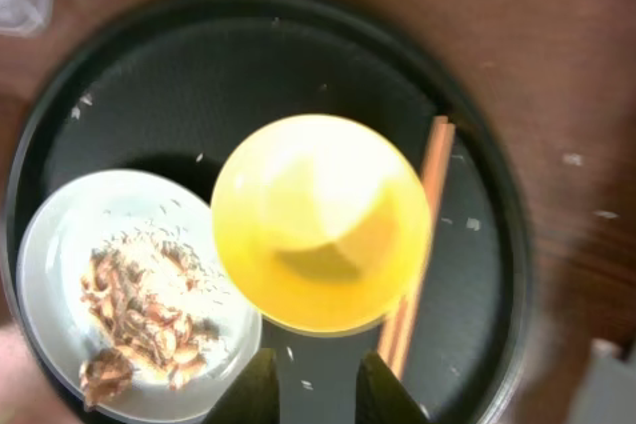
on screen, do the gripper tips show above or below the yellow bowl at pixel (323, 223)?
In the picture, the gripper tips are below the yellow bowl at pixel (323, 223).
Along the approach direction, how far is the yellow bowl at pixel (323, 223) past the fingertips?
Close to 178 millimeters.
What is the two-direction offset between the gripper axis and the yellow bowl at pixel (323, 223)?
Move 8 millimeters to the right and 50 millimeters down.
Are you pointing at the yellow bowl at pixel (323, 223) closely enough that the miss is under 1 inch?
nope
